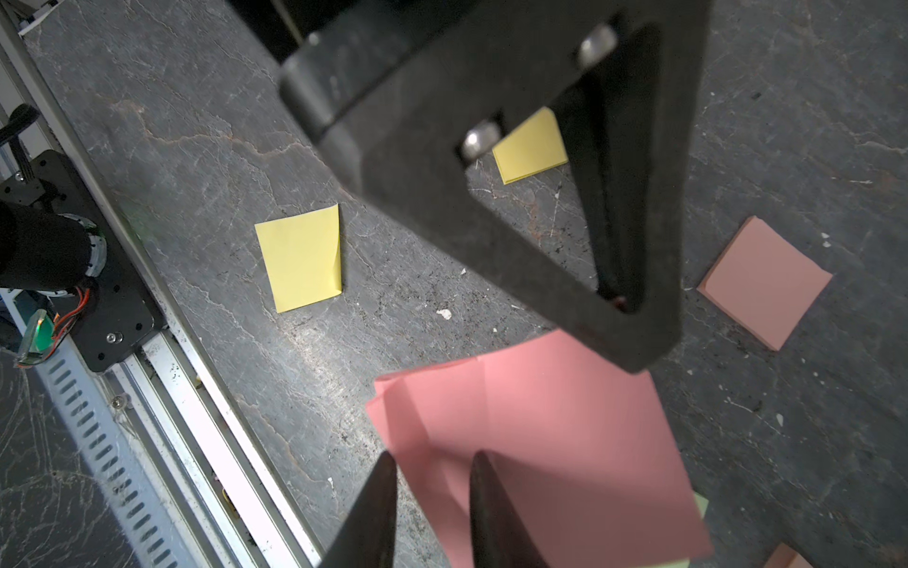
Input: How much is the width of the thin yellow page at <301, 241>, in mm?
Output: Approx. 65 millimeters
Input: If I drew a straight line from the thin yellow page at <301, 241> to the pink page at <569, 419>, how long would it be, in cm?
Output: Approx. 26.4 centimeters
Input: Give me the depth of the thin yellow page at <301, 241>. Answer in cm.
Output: Approx. 28.5 centimeters
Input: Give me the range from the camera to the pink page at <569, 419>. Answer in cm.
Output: Approx. 8.4 centimeters
